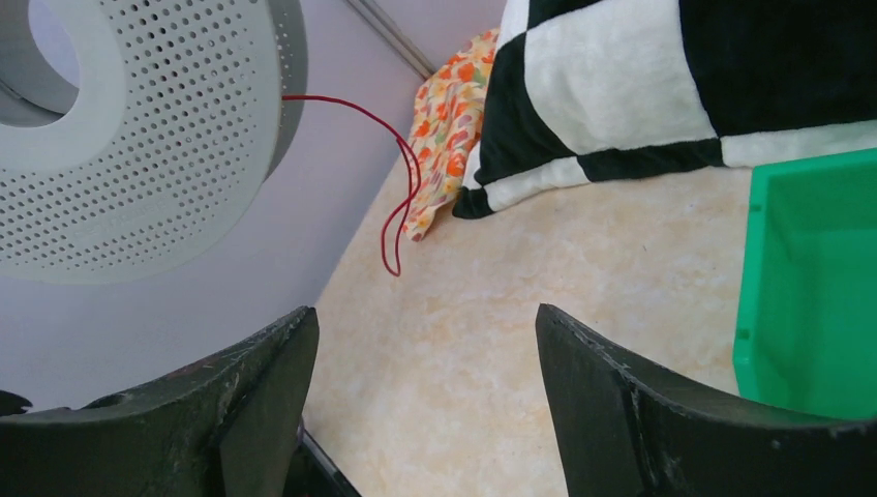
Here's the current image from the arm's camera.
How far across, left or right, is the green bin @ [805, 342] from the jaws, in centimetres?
25.5 cm to the right.

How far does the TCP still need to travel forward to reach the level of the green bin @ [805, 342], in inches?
2.6 in.

